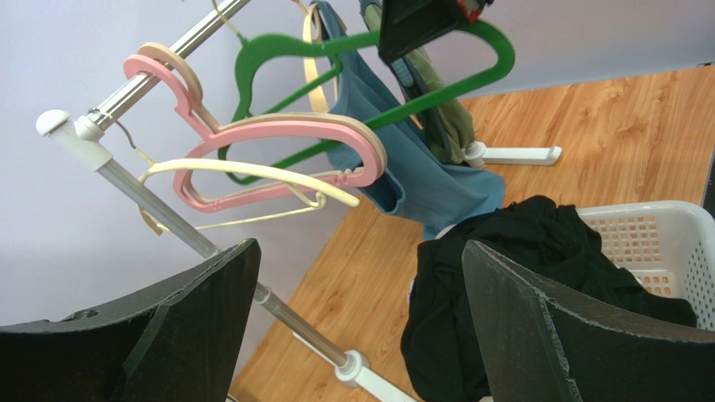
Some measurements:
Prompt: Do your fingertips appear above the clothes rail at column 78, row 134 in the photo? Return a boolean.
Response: False.

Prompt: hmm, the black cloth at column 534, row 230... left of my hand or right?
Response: Easy: right.

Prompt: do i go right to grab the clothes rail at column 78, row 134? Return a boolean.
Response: false

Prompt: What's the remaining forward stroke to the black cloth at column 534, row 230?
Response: 19.3 centimeters more.

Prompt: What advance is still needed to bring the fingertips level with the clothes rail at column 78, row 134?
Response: 19.6 centimeters or so.

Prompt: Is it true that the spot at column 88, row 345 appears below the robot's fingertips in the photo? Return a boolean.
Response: True.

